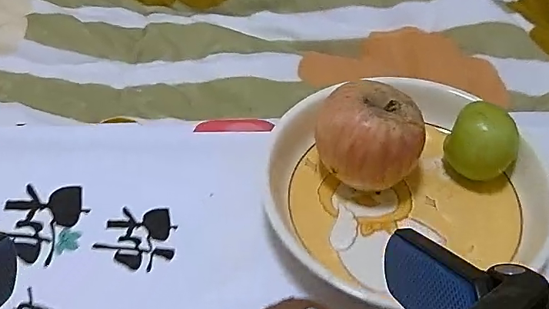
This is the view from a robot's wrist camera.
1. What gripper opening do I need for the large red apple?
2.8 in
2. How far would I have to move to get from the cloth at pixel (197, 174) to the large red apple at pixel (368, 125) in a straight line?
5.1 in
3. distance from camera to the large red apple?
13.2 in
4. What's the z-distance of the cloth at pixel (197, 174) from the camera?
16.0 in
